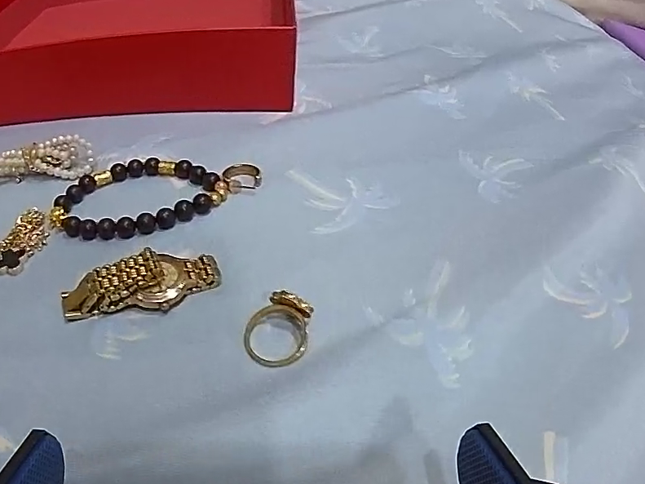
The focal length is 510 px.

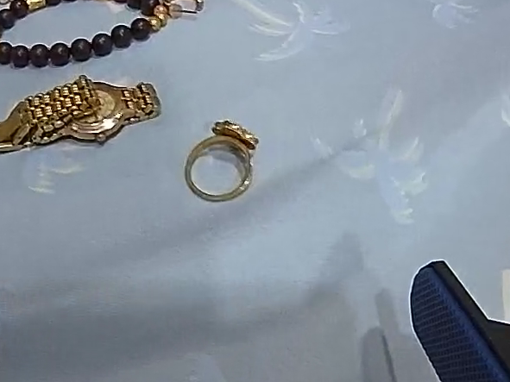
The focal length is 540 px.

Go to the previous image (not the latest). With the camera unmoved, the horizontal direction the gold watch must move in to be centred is right.
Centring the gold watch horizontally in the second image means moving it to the right.
